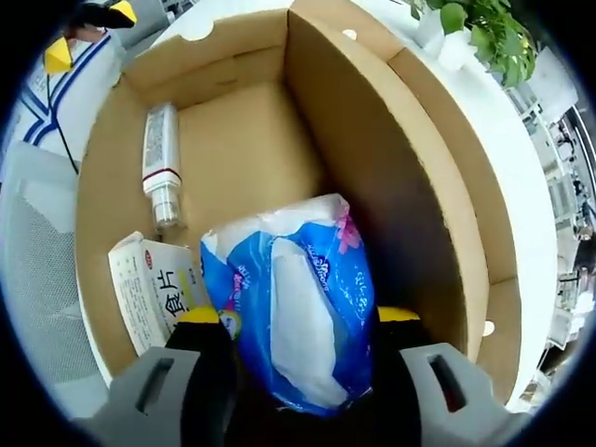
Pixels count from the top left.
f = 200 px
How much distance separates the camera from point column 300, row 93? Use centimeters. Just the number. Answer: 14.2
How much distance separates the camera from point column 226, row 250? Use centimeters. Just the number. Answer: 9.7
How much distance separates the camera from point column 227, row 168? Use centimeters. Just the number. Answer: 14.3
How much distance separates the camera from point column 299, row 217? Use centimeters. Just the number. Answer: 10.2
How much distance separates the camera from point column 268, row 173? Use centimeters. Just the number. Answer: 14.5
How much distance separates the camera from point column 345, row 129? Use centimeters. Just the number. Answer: 10.1
